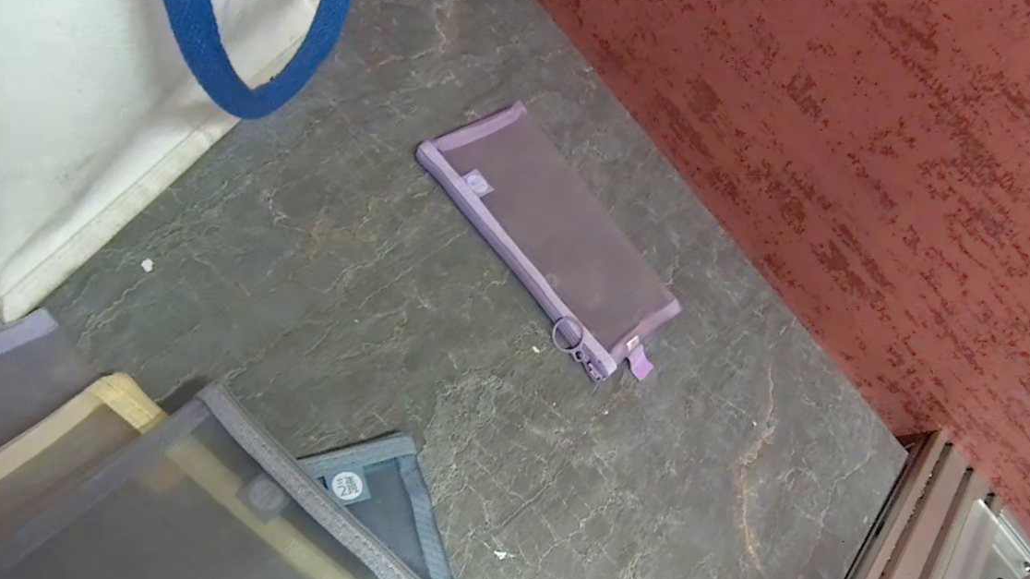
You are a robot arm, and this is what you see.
**What's the depth to the purple pouch seen at column 525, row 198? Use a full sentence.**
Relative to the camera, the purple pouch seen at column 525, row 198 sits at a depth of 49.0 centimetres.

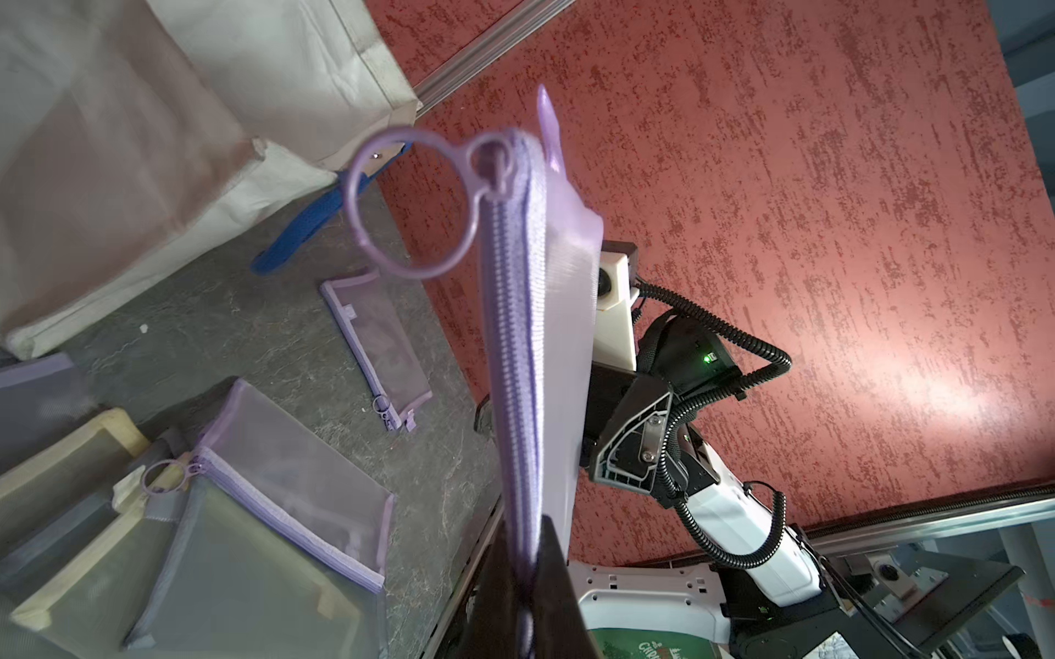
**What's the depth to the purple pouch seen at column 261, row 456? Use a full sentence.**
Relative to the camera, the purple pouch seen at column 261, row 456 sits at a depth of 35.2 centimetres.

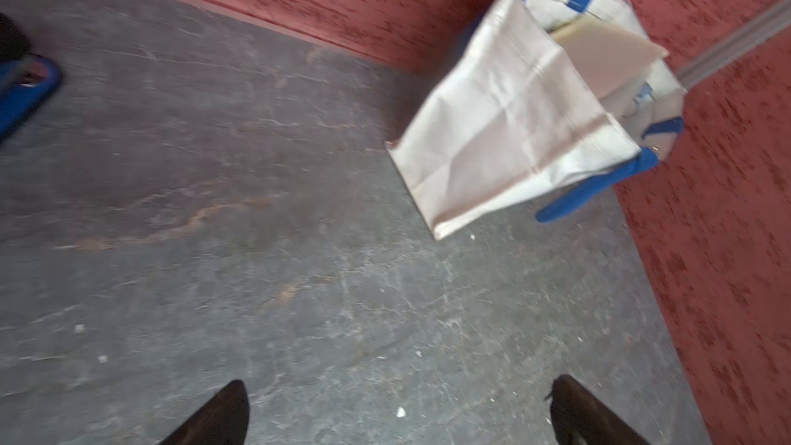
**What's the depth to the bag? Use a full sentence.**
Relative to the camera, the bag sits at a depth of 27.1 centimetres.

